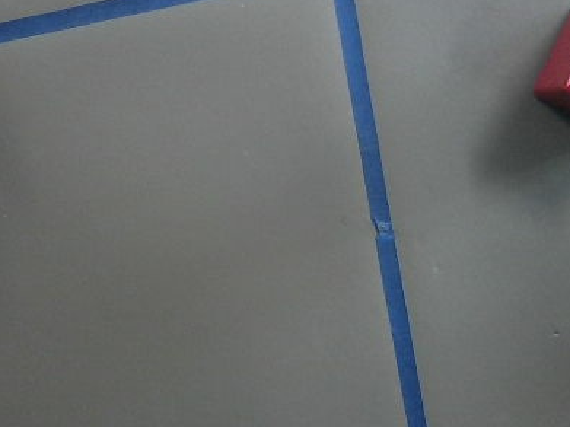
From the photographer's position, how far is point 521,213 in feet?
1.110

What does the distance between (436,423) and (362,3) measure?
0.218 meters

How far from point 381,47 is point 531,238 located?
4.75 inches

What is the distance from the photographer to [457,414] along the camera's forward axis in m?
0.356

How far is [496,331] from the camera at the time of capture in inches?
13.69

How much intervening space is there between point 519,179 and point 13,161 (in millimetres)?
258

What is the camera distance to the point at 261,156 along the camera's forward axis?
34.2 cm

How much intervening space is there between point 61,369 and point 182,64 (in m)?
0.175

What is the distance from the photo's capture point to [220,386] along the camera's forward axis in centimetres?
36.2

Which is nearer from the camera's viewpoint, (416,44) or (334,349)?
(416,44)

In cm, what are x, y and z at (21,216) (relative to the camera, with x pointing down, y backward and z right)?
(0.1, -35.5, -13.9)

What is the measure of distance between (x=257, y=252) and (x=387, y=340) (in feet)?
0.265

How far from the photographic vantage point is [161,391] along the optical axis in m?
0.364

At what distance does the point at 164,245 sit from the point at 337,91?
11.9 centimetres

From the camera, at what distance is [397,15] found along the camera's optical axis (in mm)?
328

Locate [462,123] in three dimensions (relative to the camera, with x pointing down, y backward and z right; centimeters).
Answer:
(-4.5, -33.4, 8.7)

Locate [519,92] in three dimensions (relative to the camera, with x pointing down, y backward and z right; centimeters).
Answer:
(-5.9, -33.0, 11.4)

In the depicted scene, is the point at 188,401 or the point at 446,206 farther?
the point at 188,401

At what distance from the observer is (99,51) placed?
340 millimetres

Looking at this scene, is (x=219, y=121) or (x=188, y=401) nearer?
(x=219, y=121)

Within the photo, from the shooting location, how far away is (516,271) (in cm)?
34.3
